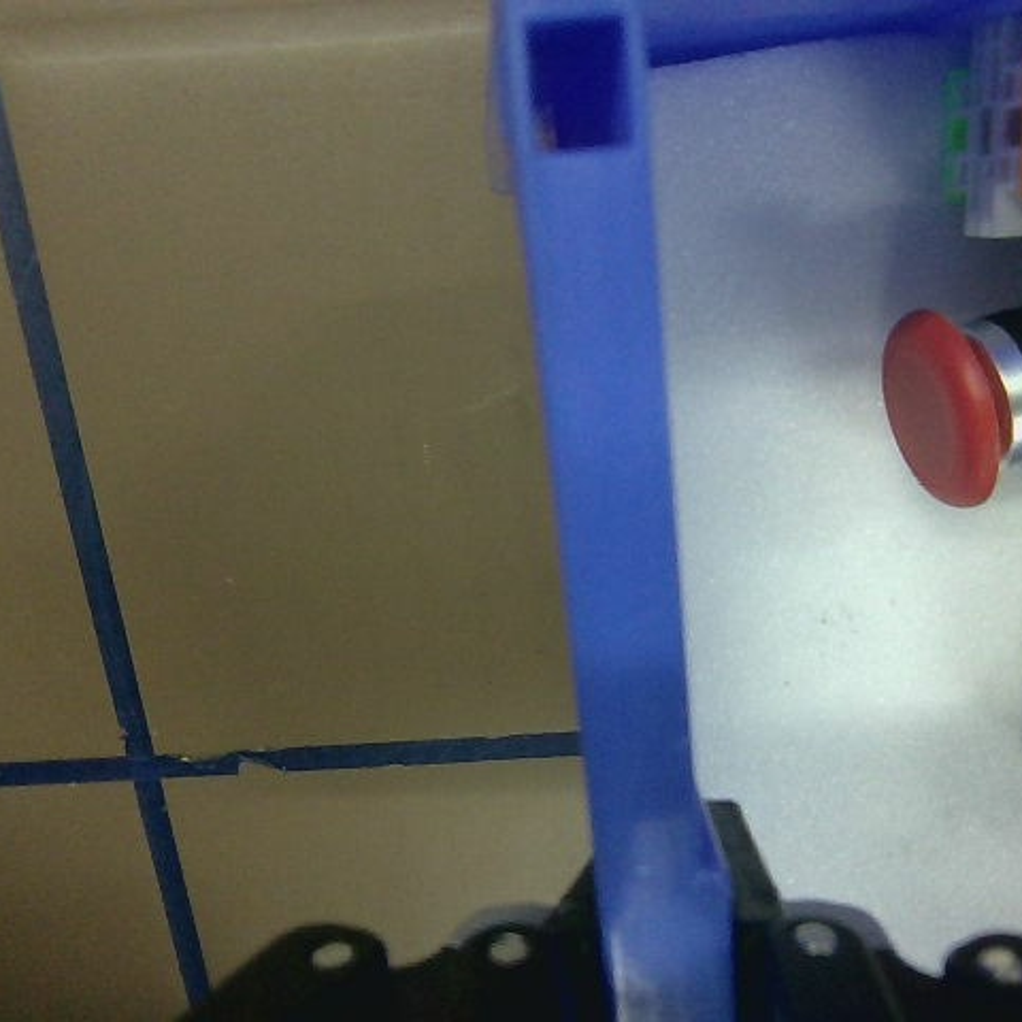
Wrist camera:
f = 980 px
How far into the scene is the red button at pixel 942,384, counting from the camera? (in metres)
0.171 m or so.
